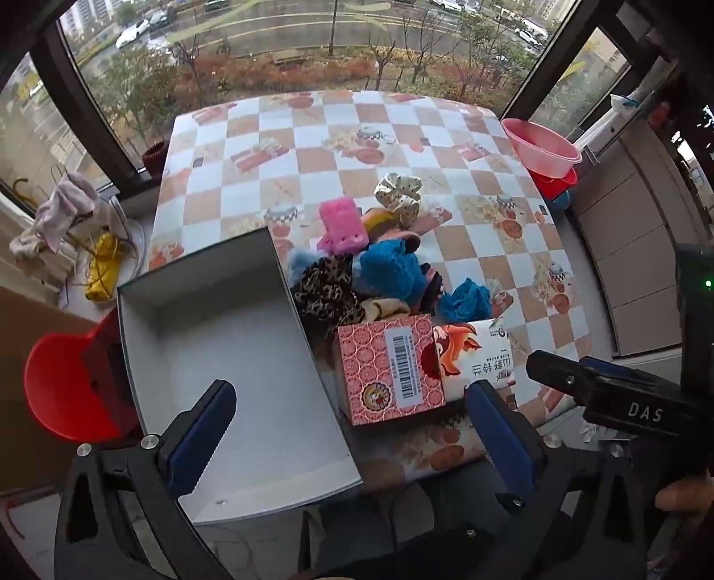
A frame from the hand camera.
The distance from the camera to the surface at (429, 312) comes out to 38cm.
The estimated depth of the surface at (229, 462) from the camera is 29cm.
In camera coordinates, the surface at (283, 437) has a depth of 31cm.
